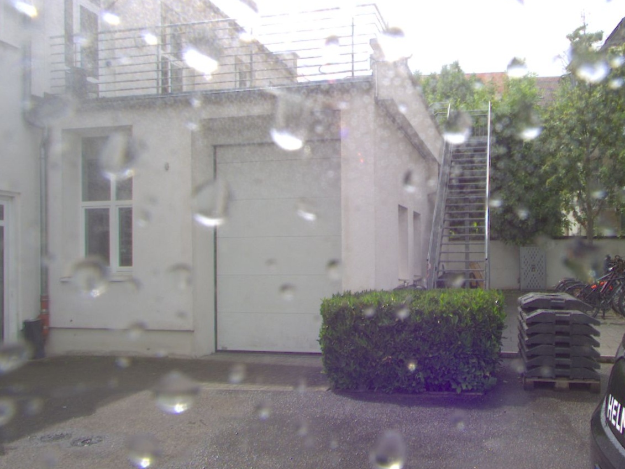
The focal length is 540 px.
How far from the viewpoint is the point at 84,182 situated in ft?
33.1

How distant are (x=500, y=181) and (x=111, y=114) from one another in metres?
12.7

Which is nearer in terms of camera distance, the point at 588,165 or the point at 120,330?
the point at 120,330

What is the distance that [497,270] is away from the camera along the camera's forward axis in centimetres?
1788

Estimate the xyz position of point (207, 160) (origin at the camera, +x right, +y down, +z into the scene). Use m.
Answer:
(-1.70, -1.17, 9.38)

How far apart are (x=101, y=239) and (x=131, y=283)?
5.52ft

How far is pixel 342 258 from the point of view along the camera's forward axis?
8302 millimetres

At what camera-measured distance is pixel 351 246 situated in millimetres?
7993

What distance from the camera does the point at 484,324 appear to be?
222 inches

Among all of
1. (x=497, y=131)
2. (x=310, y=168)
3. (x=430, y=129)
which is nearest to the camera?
(x=310, y=168)

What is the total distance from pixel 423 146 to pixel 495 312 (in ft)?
20.3

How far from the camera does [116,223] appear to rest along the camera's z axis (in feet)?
32.3

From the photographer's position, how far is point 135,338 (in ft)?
30.3

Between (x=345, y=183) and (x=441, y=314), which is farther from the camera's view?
(x=345, y=183)

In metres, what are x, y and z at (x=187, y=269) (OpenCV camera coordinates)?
(-1.92, 0.53, 8.91)

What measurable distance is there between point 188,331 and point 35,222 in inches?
126

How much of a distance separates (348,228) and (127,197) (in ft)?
17.2

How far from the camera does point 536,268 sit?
16.9 m

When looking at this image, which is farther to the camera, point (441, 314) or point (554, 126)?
point (554, 126)

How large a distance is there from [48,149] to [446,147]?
9.14 meters

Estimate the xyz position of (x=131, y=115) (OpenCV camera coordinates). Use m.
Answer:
(-2.87, -1.84, 9.33)

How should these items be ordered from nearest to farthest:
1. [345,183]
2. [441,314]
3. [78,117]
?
[441,314]
[345,183]
[78,117]

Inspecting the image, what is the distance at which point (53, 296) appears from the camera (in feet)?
31.9
